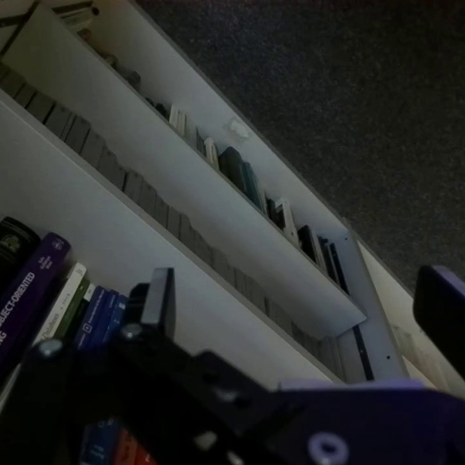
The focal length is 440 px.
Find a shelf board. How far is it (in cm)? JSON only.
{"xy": [51, 57], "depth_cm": 81.6}
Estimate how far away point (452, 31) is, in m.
1.163
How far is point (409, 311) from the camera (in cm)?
156.5
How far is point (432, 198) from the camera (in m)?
1.418
